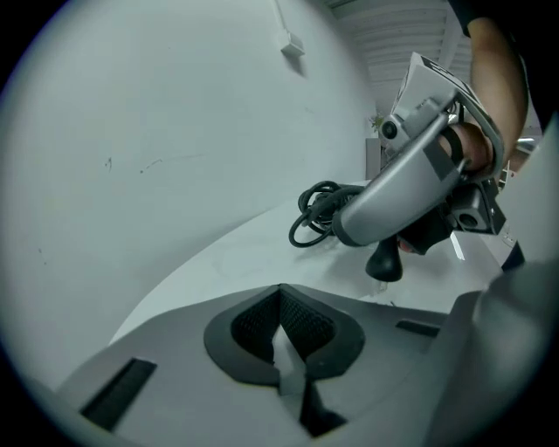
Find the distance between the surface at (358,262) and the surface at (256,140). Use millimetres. ~348 mm
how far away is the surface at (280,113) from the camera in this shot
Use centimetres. ~33.5 cm
